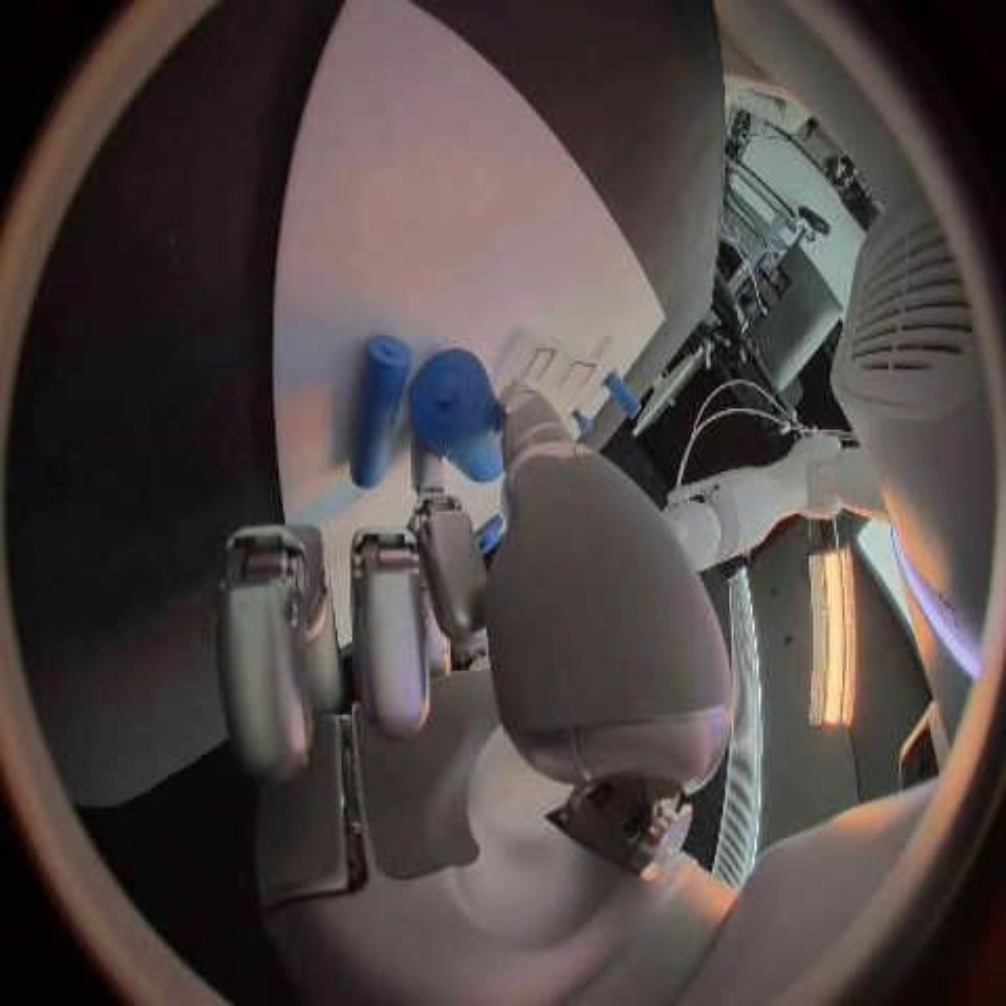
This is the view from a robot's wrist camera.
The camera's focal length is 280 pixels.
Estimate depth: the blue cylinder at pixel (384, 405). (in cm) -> The blue cylinder at pixel (384, 405) sits about 8.3 cm away.
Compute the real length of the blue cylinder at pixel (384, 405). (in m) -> About 0.047 m.
